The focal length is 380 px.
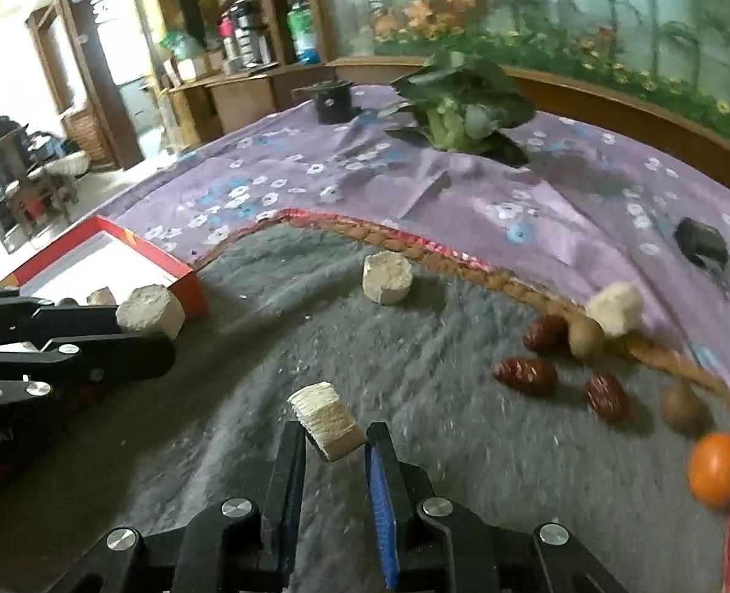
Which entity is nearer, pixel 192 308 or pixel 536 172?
pixel 192 308

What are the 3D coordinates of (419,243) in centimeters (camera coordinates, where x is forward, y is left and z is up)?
(25.9, -3.7, 3.7)

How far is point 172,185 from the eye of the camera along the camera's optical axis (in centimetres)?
44.0

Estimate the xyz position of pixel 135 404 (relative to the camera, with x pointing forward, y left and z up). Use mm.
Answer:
(180, 129, -58)

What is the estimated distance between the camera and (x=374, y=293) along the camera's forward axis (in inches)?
8.70

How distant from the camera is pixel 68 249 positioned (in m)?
0.336

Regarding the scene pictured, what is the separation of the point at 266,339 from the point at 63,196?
3774mm

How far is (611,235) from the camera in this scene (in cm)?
27.6

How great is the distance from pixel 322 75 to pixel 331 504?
63.16 inches

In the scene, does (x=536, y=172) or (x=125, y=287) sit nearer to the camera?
(x=125, y=287)

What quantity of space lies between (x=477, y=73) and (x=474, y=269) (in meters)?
0.237

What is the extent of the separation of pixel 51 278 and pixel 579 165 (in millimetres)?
600

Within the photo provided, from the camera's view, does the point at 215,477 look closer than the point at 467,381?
Yes

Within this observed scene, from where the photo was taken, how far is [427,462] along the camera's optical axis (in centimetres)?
15.2

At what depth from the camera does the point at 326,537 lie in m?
0.130

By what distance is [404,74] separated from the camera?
1228mm

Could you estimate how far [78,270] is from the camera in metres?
0.301

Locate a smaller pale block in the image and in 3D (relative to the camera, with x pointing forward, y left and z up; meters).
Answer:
(328,422), at (0.108, 0.011, -0.037)
